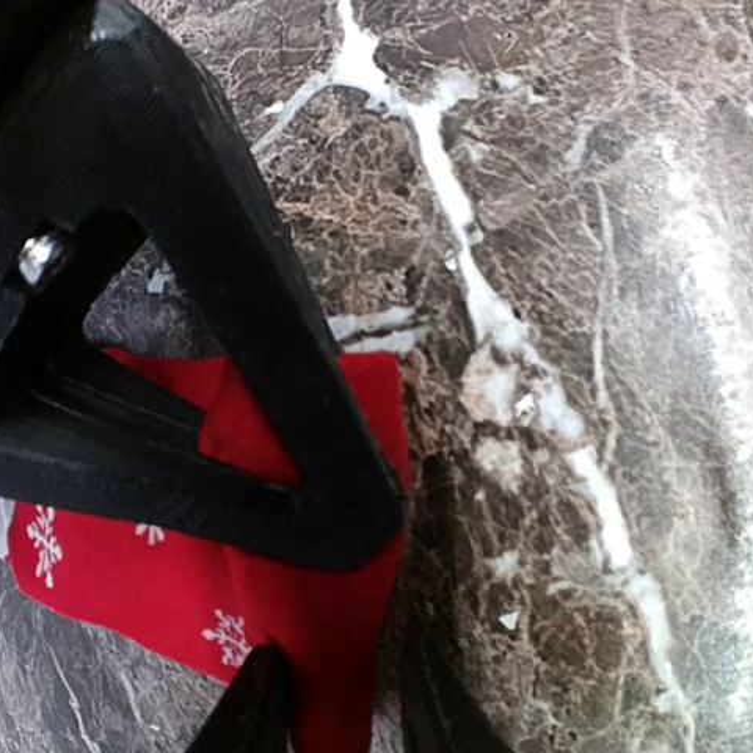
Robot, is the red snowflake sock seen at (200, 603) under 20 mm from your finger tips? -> no
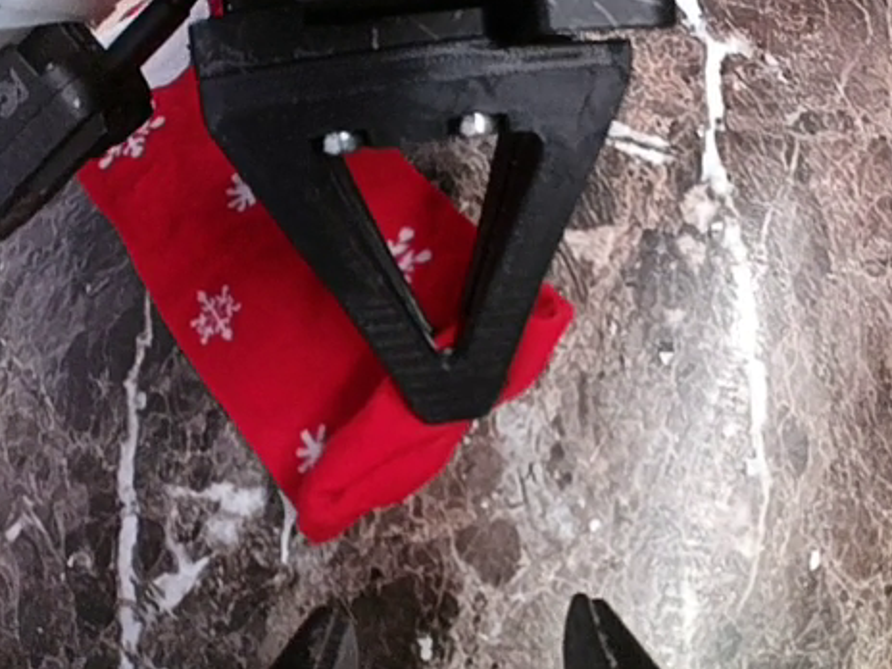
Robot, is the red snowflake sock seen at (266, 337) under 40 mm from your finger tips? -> no
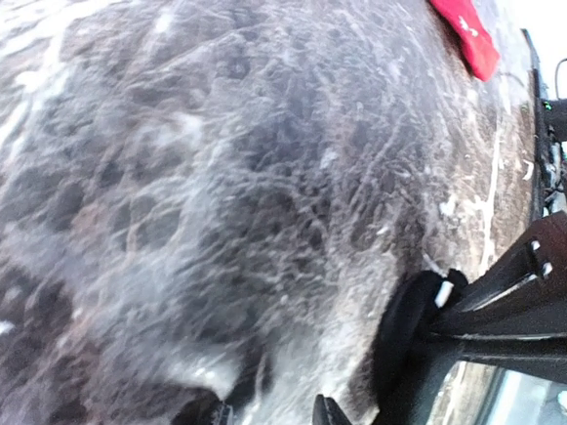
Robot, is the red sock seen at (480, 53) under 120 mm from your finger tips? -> no
